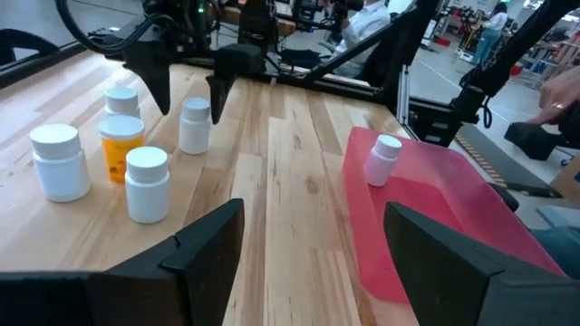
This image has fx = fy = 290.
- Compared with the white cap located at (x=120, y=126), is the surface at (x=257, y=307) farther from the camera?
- no
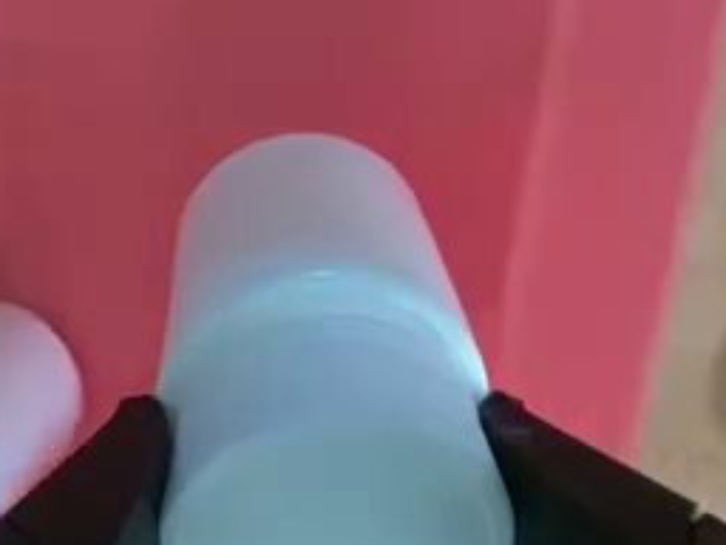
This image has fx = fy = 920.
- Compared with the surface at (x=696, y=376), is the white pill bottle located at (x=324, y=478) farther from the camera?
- no
